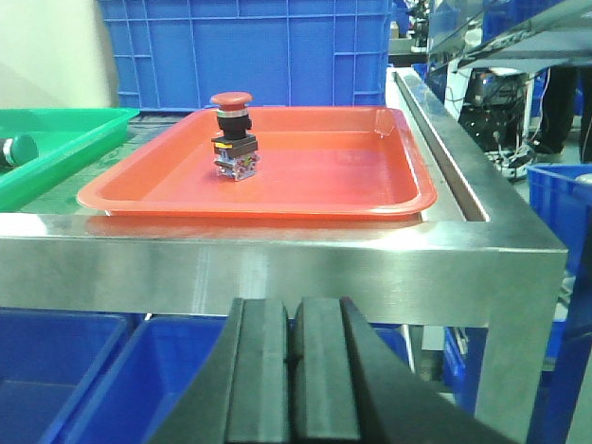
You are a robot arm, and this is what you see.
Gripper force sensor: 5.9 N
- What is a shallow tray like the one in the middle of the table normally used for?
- Holding or carrying items
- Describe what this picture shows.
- A dark gripper points towards a metal table holding a red-orange tray with a small black and reddish-brown object in it, with a green tray to the left and blue bins behind and below.
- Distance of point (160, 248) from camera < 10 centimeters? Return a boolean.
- false
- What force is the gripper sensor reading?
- The gripper force sensor reads 5.9 N.
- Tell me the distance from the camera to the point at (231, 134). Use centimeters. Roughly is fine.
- approx. 43 centimeters
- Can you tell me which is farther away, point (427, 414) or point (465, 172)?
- point (465, 172)
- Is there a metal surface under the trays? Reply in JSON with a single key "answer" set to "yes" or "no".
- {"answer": "yes"}
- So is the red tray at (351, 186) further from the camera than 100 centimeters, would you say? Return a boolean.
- false
